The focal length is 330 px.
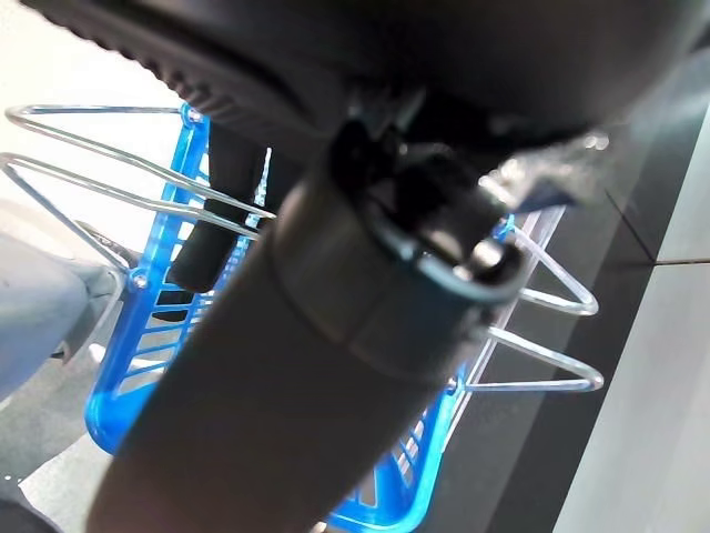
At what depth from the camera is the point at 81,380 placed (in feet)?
1.336

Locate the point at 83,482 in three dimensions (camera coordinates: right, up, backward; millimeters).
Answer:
(-329, -233, -402)

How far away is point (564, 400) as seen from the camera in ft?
1.800

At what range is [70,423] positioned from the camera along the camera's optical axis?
403 mm

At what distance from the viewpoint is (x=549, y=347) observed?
537 millimetres

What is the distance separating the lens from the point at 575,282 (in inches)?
22.37

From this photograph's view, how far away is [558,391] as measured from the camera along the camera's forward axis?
54.2 cm

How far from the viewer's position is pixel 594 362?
0.583 metres

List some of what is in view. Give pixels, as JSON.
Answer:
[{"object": "wire handle", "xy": [133, 195]}]

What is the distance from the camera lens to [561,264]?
0.555 meters
